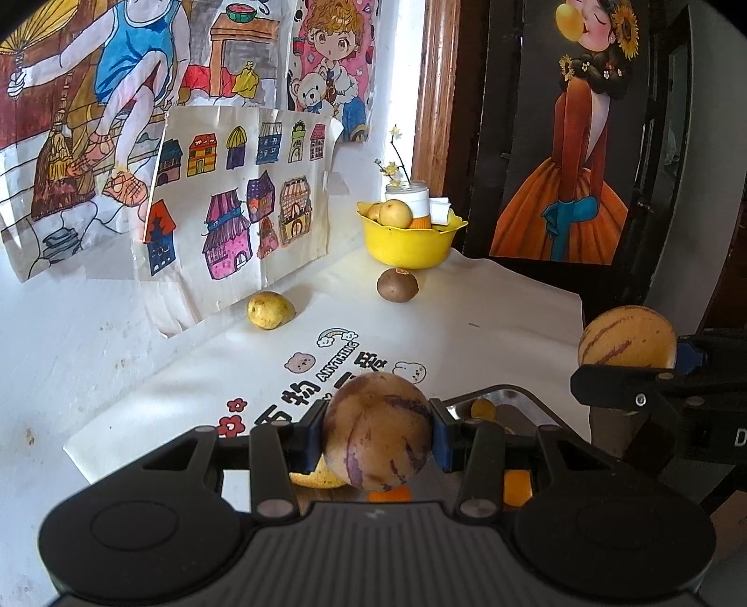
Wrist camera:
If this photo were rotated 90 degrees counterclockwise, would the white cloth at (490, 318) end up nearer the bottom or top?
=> top
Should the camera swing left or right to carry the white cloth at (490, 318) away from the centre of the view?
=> left
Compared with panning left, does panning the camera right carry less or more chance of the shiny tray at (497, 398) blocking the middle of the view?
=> more
